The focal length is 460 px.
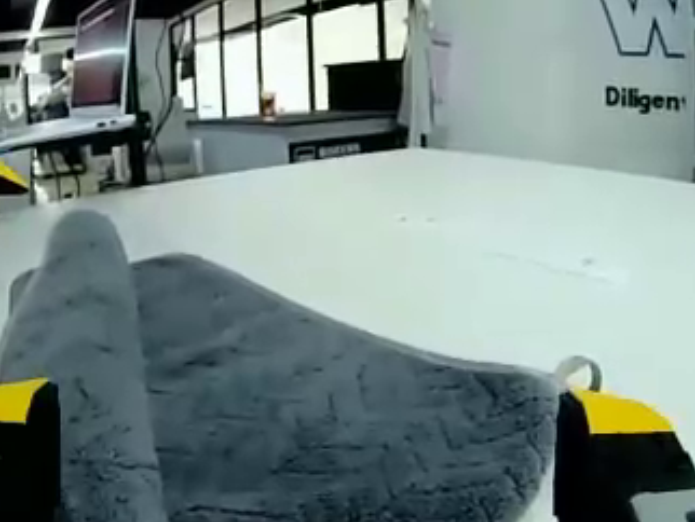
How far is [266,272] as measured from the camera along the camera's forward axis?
1.322 ft

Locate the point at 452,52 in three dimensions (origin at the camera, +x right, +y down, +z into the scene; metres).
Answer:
(0.689, -1.282, 2.611)

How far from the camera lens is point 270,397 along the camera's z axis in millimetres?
212

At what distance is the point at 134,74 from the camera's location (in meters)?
0.657

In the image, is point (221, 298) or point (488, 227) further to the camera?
point (488, 227)

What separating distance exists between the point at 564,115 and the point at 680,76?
0.768 m

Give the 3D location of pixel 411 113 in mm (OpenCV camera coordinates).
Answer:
(391, -865, 2596)

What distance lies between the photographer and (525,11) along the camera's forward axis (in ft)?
7.286

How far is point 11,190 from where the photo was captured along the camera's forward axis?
0.329 metres

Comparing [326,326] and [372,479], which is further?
[326,326]

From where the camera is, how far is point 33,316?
210mm

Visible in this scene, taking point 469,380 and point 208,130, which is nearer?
point 469,380

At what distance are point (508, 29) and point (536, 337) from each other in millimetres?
2612

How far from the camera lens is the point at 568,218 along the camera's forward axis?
54.3 cm

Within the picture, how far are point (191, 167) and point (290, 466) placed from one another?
3.188 meters

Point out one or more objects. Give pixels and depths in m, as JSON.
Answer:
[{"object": "cloth", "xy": [294, 469], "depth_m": 0.166}]

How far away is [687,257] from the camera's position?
390mm

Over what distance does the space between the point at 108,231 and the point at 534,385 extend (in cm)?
30.9
